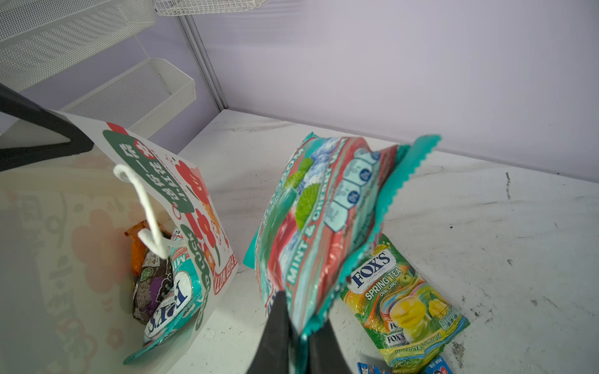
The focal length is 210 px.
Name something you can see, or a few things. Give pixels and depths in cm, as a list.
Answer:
- orange packet [136,249]: 28.7 cm
- dark-brown wrapper [152,285]: 27.1 cm

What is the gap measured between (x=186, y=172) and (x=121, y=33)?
31.3 cm

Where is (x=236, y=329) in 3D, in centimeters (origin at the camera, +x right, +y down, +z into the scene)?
(-10.0, 23.3, 35.0)

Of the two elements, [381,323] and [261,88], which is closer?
[381,323]

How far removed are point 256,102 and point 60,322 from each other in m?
0.661

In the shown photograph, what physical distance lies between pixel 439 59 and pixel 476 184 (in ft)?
0.829

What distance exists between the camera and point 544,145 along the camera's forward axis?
42.6 centimetres

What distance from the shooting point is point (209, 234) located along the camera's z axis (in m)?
0.237

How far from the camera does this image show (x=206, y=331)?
0.355m

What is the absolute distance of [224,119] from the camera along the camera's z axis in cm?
73.7

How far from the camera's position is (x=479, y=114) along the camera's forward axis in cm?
44.2

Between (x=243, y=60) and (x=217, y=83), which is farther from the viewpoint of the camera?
(x=217, y=83)

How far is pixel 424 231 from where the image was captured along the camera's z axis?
40.1 cm

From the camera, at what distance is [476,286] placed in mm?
336

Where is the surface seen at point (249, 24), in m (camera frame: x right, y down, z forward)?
(-0.122, -0.382, 0.549)

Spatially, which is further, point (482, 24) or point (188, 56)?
point (188, 56)

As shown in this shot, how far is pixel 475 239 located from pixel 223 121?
73.7 centimetres

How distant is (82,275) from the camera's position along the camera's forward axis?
229 millimetres
